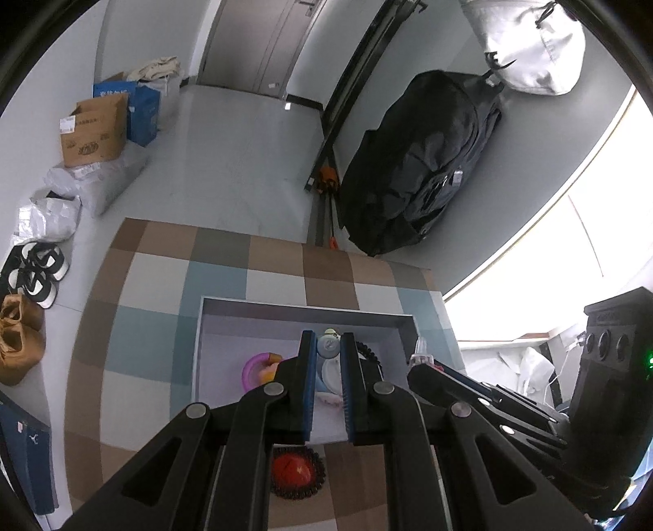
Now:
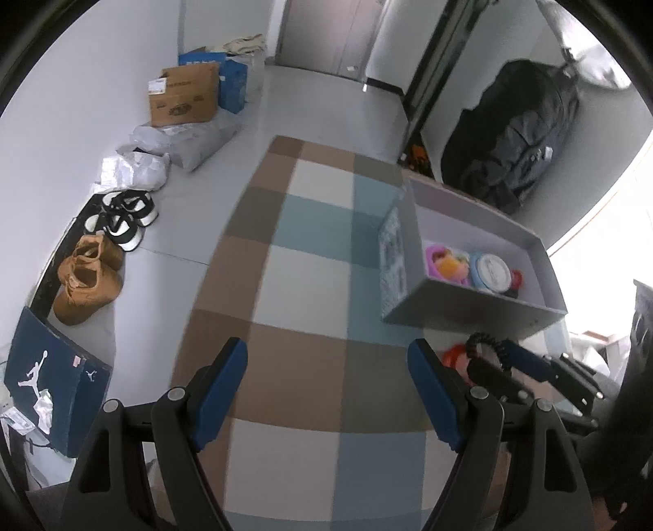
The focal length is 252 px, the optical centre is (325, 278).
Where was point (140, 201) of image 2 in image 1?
[50, 257]
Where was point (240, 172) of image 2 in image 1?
[143, 213]
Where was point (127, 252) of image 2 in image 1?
[45, 309]
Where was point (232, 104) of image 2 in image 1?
[141, 135]
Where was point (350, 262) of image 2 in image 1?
[170, 382]
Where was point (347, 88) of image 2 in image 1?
[266, 107]
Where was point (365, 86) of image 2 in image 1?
[286, 103]
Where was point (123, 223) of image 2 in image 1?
[37, 282]
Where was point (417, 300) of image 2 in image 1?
hidden
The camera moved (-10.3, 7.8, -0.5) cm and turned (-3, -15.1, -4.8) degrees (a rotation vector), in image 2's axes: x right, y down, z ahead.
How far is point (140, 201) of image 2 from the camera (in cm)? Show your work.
In image 1: (50, 257)
Lens distortion: too large to triangulate
Depth ≈ 55.8 cm
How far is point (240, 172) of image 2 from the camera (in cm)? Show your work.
In image 1: (143, 213)
Lens distortion: too large to triangulate
Depth ≈ 83.0 cm
